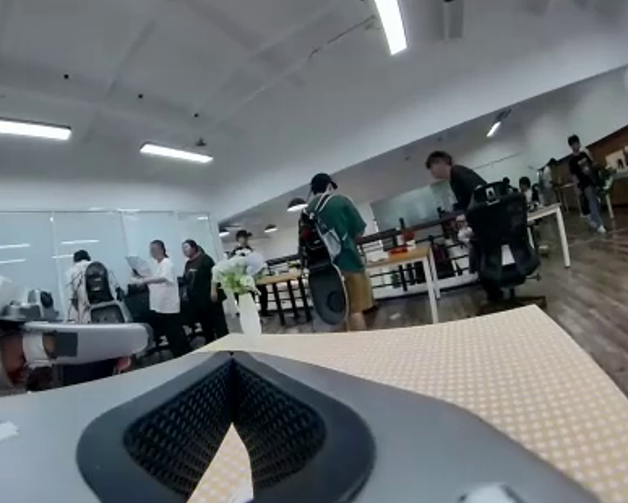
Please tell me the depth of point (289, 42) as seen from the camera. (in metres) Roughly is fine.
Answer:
2.57 m
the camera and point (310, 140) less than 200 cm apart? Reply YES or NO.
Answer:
NO
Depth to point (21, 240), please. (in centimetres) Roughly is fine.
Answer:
157 cm
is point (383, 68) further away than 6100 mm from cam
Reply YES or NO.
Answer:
NO
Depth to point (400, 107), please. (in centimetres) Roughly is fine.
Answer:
331 cm
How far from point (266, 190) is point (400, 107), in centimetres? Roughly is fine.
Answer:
256 cm
